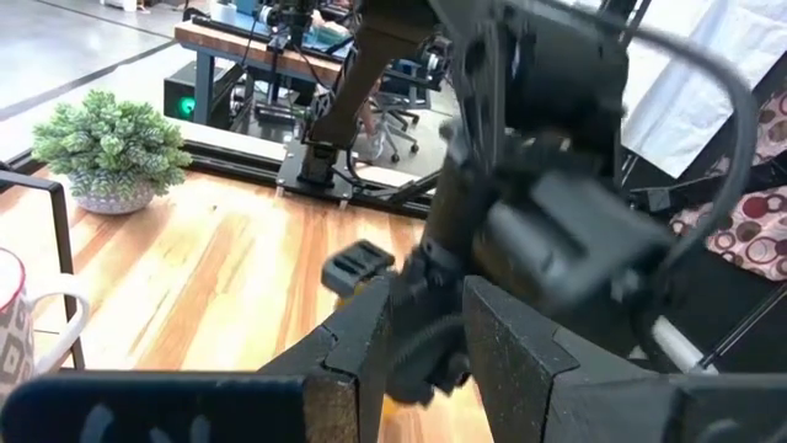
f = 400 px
Could a small leftward step, from the camera's view, help line the gripper up with the mug at (20, 294)?
Answer:
yes
Would nudging the camera rightward bring the white handle at (62, 283) closer to the middle of the view?
Answer:
no
If the camera wanted to lean toward the mug at (20, 294), which way would it lean, right or left?
Answer:
left
